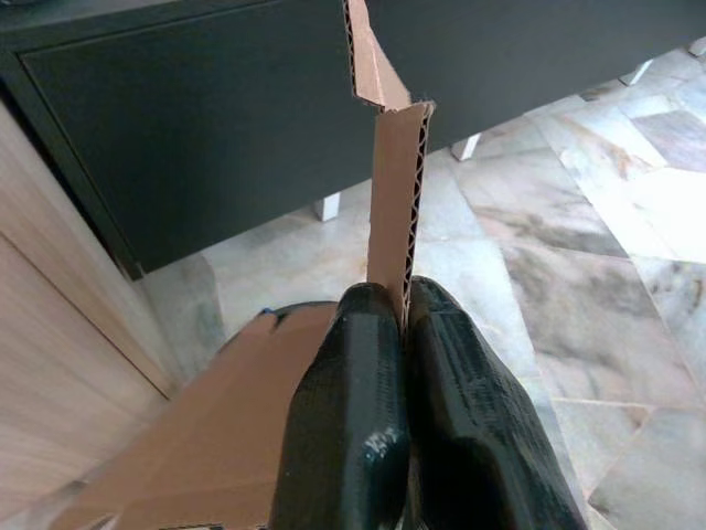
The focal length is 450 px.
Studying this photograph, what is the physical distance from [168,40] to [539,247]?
842mm

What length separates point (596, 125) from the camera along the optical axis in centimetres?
121.4

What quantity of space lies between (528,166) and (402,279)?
3.712 ft

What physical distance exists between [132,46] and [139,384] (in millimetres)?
307

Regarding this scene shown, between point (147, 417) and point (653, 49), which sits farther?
point (653, 49)

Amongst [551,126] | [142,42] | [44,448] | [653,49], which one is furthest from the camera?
[551,126]

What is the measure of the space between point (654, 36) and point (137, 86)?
1.00 meters

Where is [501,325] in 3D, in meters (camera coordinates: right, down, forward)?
(0.280, 0.117, 0.873)

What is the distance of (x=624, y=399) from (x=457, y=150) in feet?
2.05

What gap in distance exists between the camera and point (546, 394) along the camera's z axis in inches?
31.88

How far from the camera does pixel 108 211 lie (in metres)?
0.47

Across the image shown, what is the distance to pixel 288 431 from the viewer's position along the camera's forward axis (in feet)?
0.21

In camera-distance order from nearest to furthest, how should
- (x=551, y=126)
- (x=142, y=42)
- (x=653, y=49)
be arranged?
(x=142, y=42) → (x=653, y=49) → (x=551, y=126)

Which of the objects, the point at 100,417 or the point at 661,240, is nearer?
the point at 100,417

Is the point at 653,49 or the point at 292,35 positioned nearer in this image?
the point at 292,35

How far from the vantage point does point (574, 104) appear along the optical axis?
4.094ft

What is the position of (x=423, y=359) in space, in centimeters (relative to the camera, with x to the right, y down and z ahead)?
(1.0, 1.4, 6.8)

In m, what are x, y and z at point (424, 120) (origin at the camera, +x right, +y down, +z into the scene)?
(0.011, -0.023, 0.071)

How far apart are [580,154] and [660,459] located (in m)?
0.73

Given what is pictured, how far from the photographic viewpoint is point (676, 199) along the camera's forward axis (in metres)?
1.10

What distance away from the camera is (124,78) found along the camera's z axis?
1.206 ft

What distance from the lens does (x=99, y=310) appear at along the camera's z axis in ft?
1.07

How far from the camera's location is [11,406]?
1.138ft
